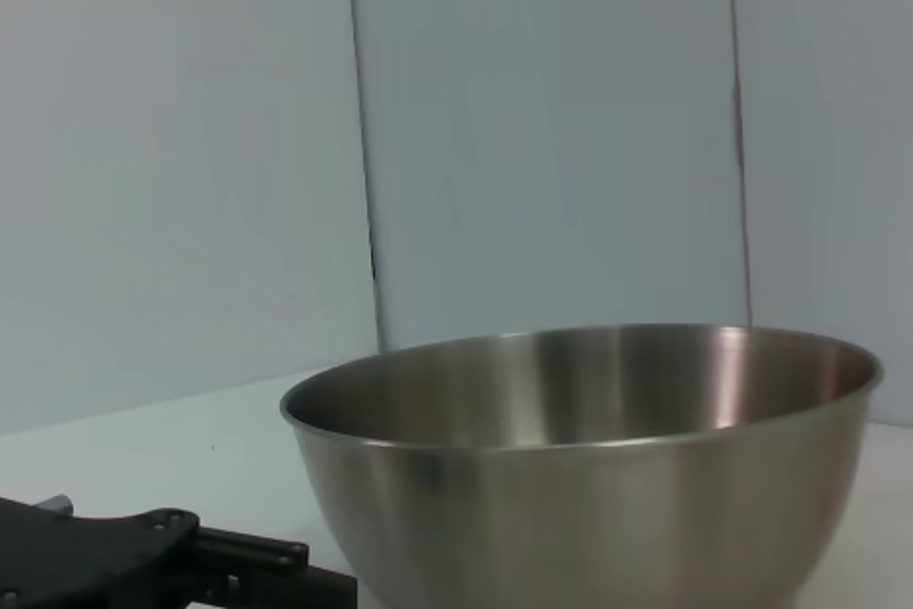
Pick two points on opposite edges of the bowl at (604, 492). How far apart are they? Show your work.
True size: about 17.9 cm
Edge pixels: (316, 492), (848, 492)
Size in the image = 848 - 316 = 532 px
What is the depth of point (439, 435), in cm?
53.7
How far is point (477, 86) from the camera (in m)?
0.920
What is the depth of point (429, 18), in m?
0.947
